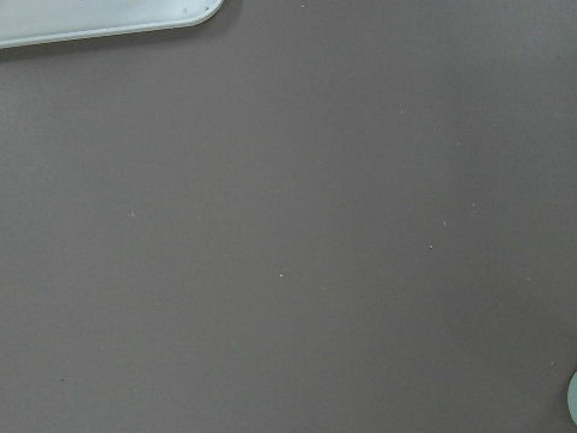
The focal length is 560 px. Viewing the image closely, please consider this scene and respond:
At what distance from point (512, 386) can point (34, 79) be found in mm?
408

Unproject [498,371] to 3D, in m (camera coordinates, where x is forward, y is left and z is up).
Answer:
(0.383, -0.143, -0.105)

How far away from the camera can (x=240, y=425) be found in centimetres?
37.6

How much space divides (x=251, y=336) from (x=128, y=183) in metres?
0.14

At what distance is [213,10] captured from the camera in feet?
1.35

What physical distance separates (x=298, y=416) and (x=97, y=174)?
0.728ft

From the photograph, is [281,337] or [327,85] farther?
[327,85]

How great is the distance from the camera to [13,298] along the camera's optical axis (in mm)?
388

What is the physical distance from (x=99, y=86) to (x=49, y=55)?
47mm

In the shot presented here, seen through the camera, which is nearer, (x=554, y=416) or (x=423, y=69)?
(x=554, y=416)

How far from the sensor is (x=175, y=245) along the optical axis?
395mm

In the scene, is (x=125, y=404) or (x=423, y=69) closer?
(x=125, y=404)

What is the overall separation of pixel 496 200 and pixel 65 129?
1.045 feet

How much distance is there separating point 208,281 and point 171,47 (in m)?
0.18

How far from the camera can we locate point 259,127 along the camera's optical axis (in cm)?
40.9

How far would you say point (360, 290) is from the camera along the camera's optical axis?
391 mm

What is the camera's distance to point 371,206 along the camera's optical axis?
1.315ft

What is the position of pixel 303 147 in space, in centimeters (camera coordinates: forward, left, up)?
(40.7, -1.1, 5.0)

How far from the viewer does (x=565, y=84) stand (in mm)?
417

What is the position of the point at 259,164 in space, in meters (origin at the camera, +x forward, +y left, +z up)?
(0.405, 0.021, 0.038)

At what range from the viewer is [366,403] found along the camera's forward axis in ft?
1.24
